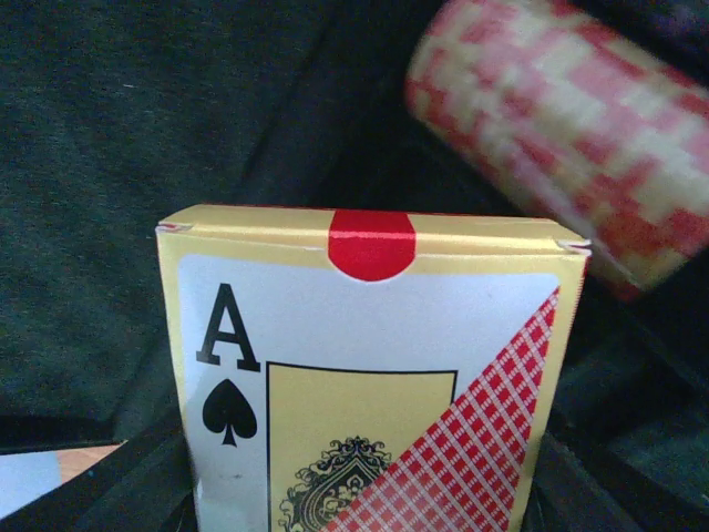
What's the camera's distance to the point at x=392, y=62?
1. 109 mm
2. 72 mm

1

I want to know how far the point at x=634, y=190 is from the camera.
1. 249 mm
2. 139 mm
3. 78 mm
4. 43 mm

3

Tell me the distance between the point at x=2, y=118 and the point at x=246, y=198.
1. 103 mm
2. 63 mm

2

